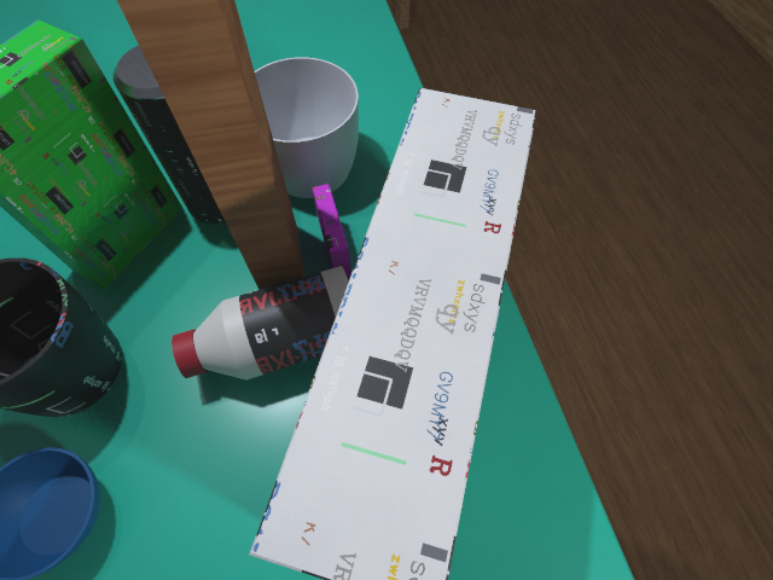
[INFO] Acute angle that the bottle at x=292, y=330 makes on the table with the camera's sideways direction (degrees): 19
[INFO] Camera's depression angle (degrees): 62
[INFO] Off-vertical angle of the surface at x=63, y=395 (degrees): 6
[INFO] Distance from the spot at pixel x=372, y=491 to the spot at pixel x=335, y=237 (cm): 21.3
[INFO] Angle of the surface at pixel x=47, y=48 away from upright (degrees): 90
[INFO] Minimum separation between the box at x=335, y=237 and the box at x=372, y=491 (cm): 3.5
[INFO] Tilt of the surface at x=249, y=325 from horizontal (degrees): 14
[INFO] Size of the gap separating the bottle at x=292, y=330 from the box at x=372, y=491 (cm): 0.6
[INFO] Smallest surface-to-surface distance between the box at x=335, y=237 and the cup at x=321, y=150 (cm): 1.6
